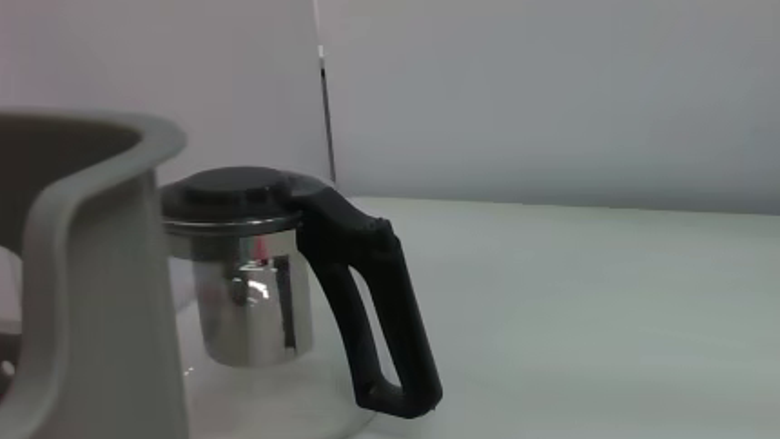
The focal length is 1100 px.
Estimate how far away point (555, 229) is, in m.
0.815
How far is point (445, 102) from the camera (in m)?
0.861
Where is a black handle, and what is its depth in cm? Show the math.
Pixel: (338, 236)
Edges: (326, 185), (414, 415)
Apparent span = √((414 − 326)² + (415 − 185)²) = 246 px
Real span ≈ 10.9 cm
Distance = focal length × real span / apparent span = 1100 × 10.9 / 246 = 48.7 cm
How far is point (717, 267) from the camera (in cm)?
73.0
